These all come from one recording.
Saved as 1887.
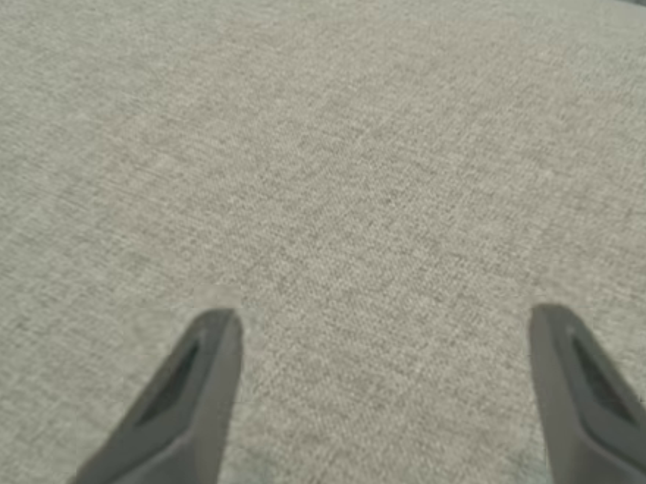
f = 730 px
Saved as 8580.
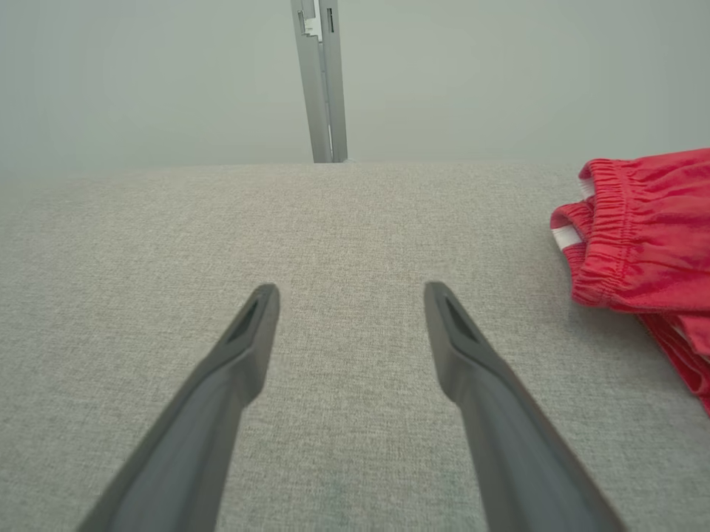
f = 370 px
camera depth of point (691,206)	173 millimetres
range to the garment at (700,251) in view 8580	164 millimetres
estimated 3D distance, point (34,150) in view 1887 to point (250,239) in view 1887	72 millimetres
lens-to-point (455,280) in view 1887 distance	156 millimetres
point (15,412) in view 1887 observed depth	140 millimetres
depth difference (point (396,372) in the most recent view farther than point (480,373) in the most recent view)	113 millimetres
